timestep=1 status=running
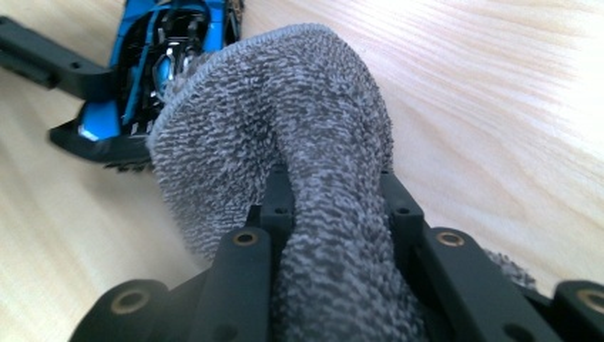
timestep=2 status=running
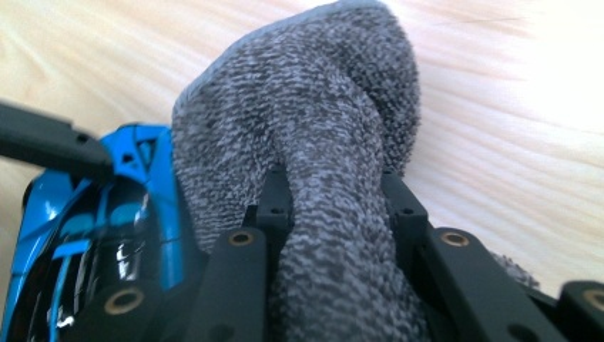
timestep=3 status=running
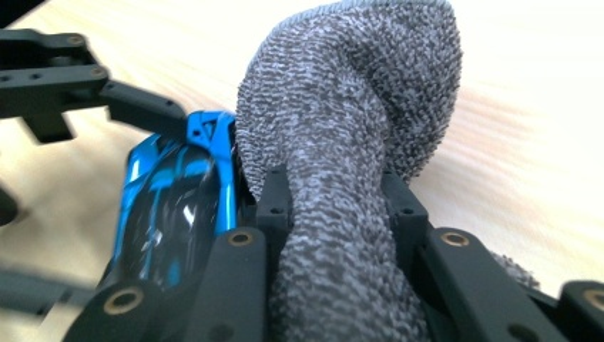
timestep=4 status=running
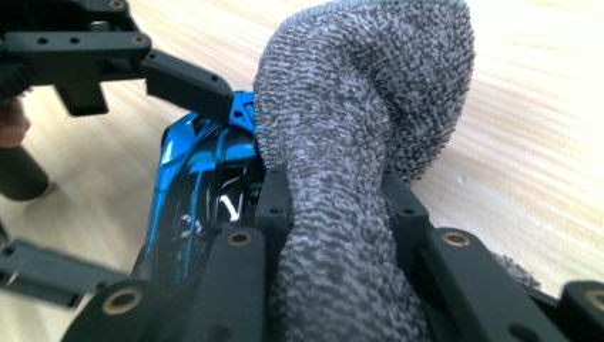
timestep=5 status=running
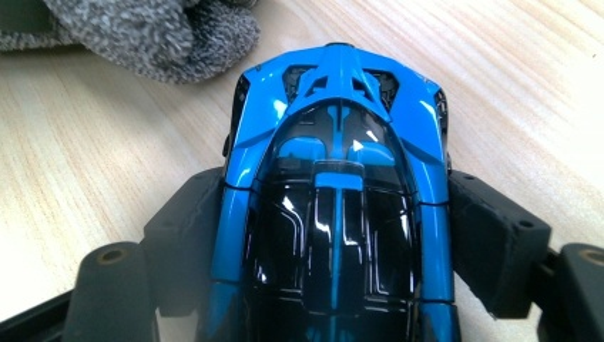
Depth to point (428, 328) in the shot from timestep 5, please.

6.3 centimetres.

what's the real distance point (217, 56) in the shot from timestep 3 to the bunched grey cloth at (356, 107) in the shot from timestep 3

18.9 centimetres.

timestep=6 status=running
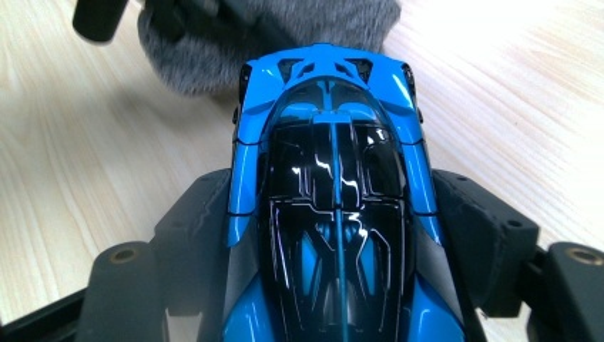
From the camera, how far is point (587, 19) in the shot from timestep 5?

13.8 centimetres.

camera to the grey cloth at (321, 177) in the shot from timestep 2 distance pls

7.1 centimetres.

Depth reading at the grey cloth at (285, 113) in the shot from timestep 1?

8.7 centimetres.

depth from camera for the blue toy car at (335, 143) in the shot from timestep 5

9.0 centimetres.

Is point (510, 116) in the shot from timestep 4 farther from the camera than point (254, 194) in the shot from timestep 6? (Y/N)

Y.

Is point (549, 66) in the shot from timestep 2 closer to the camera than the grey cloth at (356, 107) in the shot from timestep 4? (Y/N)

N.

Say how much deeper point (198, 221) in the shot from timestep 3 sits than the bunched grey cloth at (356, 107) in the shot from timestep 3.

4.6 centimetres.

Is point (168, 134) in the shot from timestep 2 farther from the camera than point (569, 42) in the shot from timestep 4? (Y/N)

N.

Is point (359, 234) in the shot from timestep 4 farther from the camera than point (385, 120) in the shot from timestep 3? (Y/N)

N.

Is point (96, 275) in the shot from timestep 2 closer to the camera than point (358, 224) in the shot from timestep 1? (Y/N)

N.

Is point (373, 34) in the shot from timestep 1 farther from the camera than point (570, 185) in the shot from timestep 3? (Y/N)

Y.

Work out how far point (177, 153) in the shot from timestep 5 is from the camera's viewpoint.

11.7 centimetres.

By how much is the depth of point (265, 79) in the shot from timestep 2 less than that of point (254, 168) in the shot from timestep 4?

3.4 centimetres.

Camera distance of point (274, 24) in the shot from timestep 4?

22.4 centimetres.

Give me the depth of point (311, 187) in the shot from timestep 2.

7.1 centimetres.

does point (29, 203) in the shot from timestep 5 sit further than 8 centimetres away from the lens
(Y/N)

Y.

